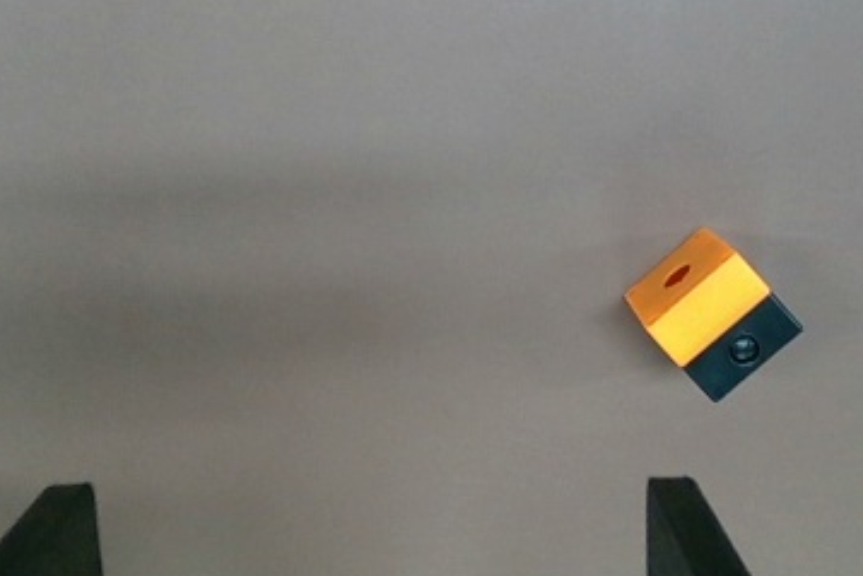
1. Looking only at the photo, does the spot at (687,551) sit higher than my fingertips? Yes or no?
no
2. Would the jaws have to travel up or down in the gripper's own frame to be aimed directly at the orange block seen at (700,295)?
down
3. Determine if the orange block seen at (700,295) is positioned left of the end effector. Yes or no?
no
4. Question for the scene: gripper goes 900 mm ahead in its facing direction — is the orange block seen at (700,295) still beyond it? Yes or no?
no
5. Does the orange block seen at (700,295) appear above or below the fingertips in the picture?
above
